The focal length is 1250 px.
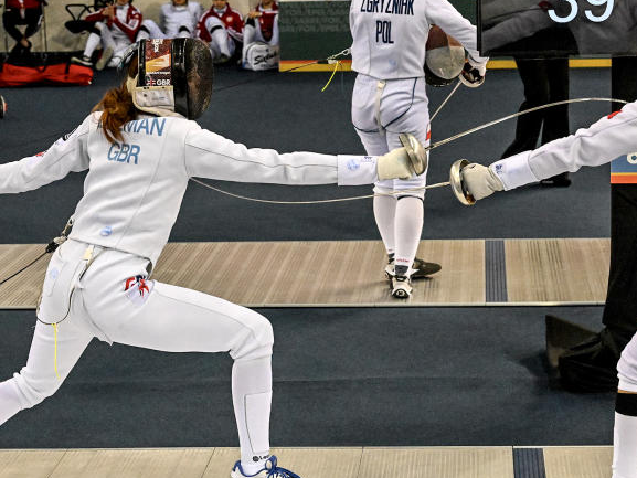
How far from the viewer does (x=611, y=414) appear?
3971 mm

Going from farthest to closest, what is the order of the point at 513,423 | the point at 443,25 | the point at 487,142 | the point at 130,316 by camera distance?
the point at 487,142 → the point at 443,25 → the point at 513,423 → the point at 130,316

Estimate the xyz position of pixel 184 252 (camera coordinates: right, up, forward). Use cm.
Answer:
(-64, -6, 599)

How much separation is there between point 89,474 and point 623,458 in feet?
4.99

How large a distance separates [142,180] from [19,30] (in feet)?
32.5

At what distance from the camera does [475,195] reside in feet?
10.3

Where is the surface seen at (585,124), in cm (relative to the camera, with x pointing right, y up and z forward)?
(190, 82, 879)

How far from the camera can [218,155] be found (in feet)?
10.3

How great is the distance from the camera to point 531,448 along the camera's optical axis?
12.0 feet

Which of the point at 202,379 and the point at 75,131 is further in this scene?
the point at 202,379

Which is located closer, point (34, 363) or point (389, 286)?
point (34, 363)

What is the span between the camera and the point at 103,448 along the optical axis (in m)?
3.82

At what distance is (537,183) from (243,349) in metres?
4.28

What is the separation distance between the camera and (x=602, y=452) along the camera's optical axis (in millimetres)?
3602

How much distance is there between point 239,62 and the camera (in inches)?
499

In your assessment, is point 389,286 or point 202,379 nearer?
point 202,379

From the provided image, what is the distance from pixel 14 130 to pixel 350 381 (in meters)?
5.58

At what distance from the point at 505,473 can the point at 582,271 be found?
6.79ft

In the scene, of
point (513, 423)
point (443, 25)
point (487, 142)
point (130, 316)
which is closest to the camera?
point (130, 316)

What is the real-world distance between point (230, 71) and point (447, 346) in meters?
8.01

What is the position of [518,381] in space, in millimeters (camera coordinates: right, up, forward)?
(694, -495, 4297)

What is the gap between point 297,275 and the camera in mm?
5576

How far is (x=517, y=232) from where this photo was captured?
6203 mm
